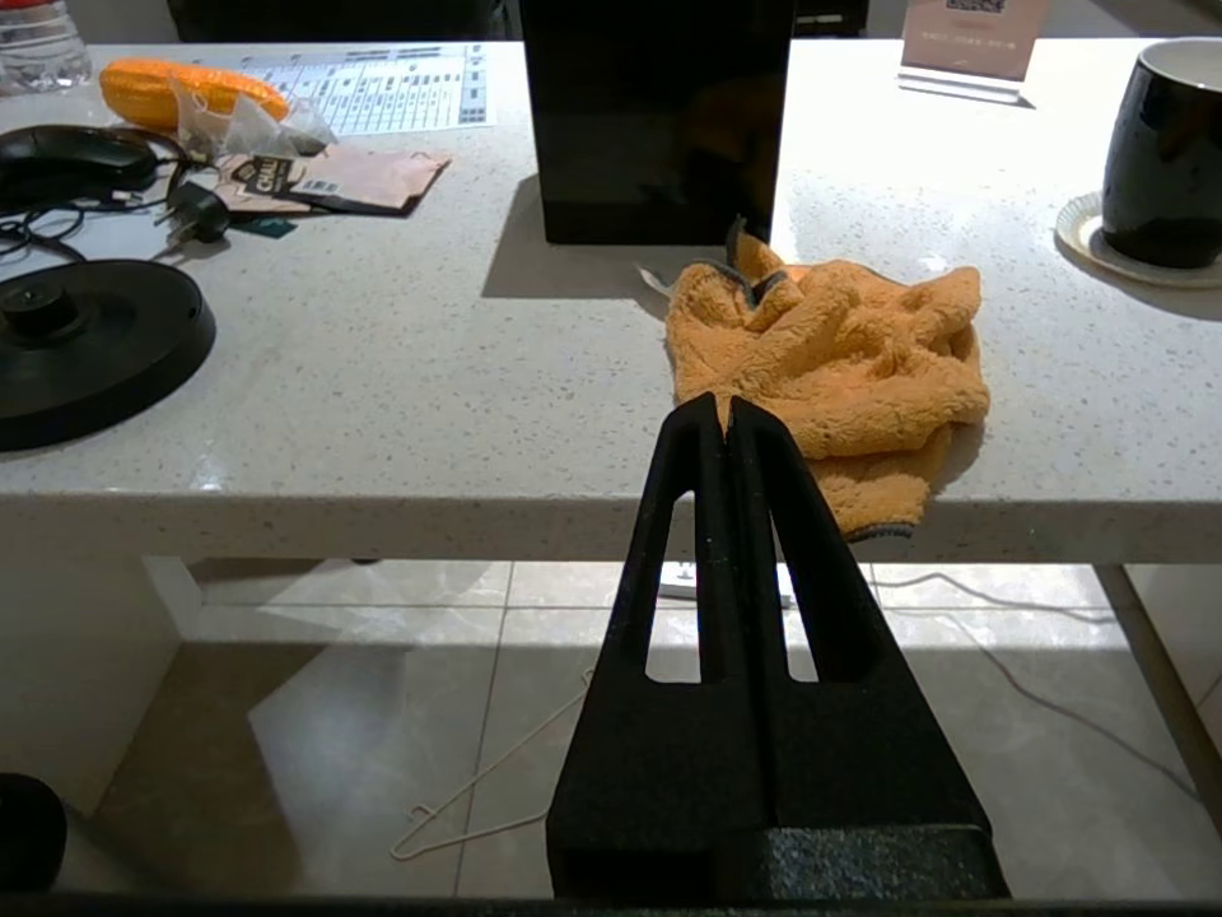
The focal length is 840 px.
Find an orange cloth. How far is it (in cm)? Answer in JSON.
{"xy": [842, 364], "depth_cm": 37.6}
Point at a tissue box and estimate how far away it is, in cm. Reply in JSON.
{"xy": [657, 116], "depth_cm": 44.0}
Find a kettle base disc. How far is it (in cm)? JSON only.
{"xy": [46, 350], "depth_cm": 38.1}
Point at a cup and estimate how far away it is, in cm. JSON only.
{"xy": [1209, 145], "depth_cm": 41.2}
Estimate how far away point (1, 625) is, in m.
1.056
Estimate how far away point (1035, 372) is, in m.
0.397
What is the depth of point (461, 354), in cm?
40.9
